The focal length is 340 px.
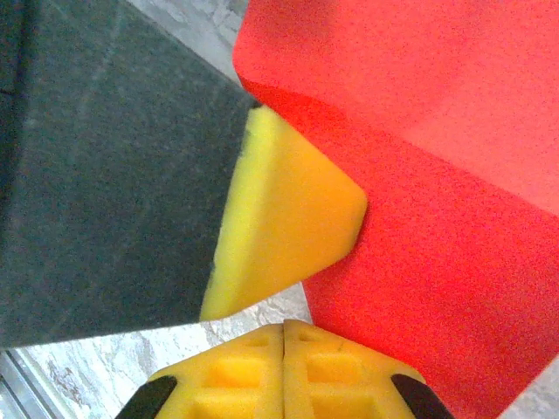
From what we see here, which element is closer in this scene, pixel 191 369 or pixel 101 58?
pixel 101 58

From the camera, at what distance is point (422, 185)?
0.08m

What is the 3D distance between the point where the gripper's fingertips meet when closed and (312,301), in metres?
0.01

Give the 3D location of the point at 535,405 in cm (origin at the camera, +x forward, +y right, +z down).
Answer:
(7.1, 5.3, 4.1)

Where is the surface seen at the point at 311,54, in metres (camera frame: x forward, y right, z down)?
(0.087, 0.008, -0.040)

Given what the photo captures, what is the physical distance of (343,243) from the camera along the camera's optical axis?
74 millimetres

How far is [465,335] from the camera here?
0.07 m

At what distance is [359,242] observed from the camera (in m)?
0.08

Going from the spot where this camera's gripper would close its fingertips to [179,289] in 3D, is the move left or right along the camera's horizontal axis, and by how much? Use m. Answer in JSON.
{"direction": "left", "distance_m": 0.017}

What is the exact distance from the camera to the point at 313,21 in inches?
3.39

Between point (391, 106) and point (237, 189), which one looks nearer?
point (237, 189)

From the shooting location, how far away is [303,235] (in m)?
0.06

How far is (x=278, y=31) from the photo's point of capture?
0.301 ft

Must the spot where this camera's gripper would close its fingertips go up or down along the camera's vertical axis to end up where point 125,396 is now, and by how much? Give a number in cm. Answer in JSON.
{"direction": "down", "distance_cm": 5.2}

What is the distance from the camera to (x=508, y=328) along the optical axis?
69mm

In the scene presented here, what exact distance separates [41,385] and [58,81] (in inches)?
9.49

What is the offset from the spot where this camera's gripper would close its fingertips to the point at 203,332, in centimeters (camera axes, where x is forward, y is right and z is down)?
(3.0, -2.9, 0.9)

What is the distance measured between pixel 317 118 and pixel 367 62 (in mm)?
18

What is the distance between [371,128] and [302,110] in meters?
0.02

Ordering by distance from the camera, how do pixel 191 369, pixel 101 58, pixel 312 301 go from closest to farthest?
pixel 101 58 < pixel 191 369 < pixel 312 301

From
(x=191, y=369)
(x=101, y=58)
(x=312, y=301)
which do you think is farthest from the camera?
(x=312, y=301)

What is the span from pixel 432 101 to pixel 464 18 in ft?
0.06

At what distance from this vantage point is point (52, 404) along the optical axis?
20.5 cm

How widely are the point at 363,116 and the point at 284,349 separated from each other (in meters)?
0.06

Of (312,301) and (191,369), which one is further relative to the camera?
(312,301)

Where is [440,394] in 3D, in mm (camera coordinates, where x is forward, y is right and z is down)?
(79, 37, 43)
